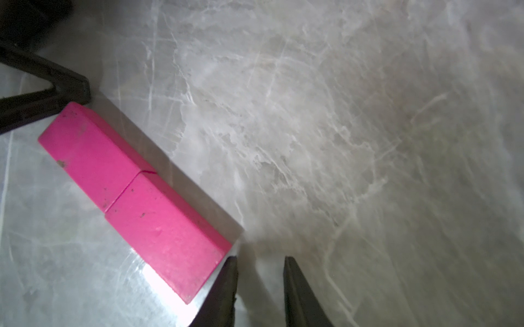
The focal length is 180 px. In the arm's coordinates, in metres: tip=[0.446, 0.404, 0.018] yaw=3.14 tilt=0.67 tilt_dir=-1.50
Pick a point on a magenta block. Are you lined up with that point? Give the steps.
Magenta block: pixel (173, 239)
Going straight down, the gripper lands at: (261, 265)
Error right in the image: about -0.043 m
Error up in the image: about 0.015 m
Image right, in the arm's axes = (cos(yaw), sin(yaw)) = (cos(3.14), sin(3.14)) = (-1.000, 0.002)
Image up, in the arm's axes = (-sin(yaw), cos(yaw)) = (-0.002, -1.000)
Move = error right * image right + error up * image up = -0.043 * (-1.000, 0.002) + 0.015 * (-0.002, -1.000) = (0.043, -0.015) m
Target = tip + move = (0.446, 0.404) + (0.043, -0.015) = (0.489, 0.389) m
Distance to move = sqrt(0.043^2 + (-0.015)^2) = 0.046 m
Lined up (within 0.02 m)? 0.046 >= 0.02, so no
